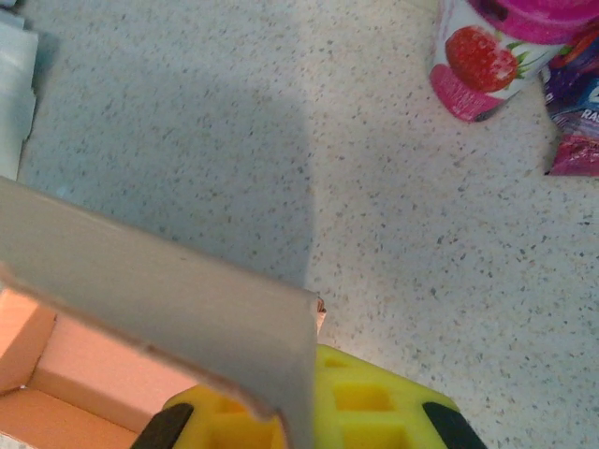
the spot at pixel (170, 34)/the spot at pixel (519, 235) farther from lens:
spot at pixel (170, 34)
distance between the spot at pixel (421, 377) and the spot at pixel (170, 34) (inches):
12
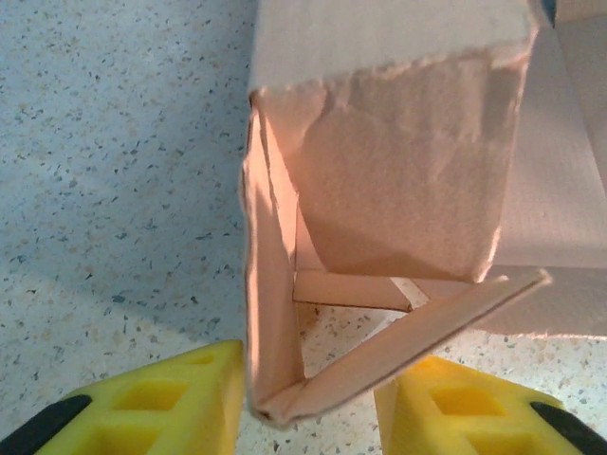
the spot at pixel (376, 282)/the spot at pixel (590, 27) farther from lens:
spot at pixel (590, 27)
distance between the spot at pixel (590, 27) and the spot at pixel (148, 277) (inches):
10
